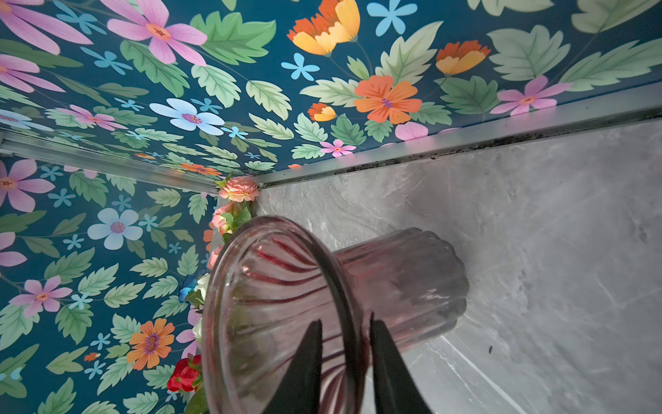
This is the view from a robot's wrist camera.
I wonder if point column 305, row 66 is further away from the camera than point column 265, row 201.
nope
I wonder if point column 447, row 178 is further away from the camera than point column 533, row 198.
yep
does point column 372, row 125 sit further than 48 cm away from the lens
nope
